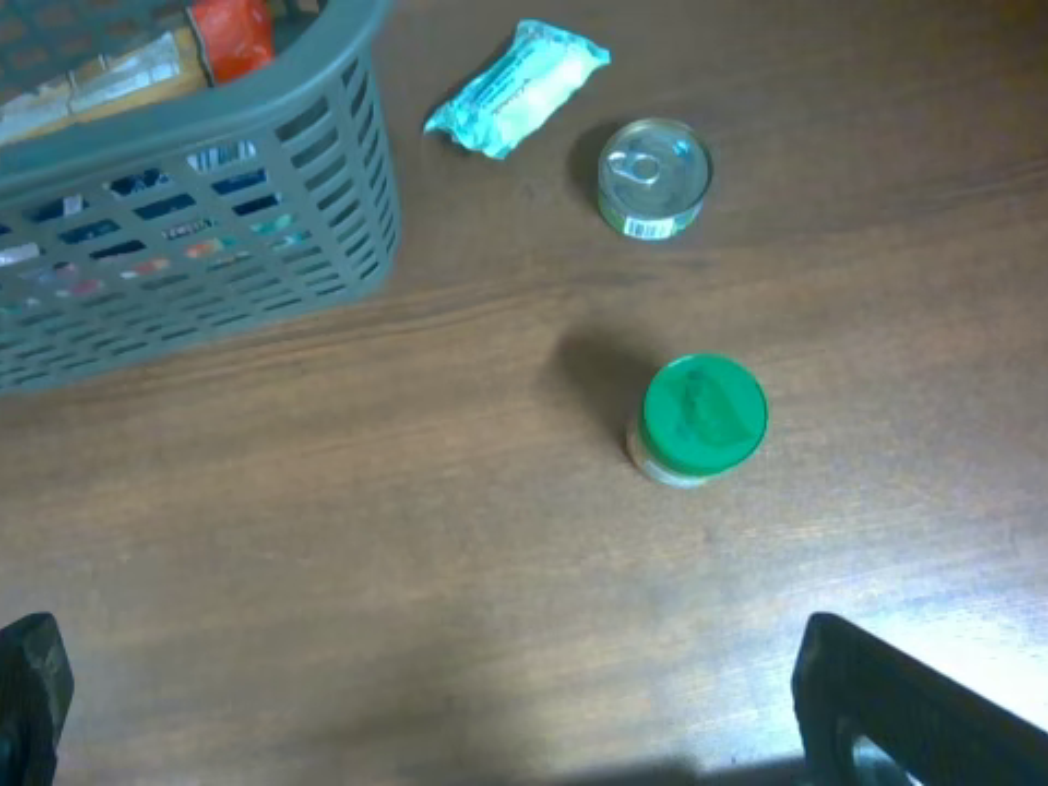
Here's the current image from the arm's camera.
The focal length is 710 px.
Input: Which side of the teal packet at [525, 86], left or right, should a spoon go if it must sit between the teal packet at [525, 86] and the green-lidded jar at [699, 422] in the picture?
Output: Right
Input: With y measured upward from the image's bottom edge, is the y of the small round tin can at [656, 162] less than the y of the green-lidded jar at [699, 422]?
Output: No
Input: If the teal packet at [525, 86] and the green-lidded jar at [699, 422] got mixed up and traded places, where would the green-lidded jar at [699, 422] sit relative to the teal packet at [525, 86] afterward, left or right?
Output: Left
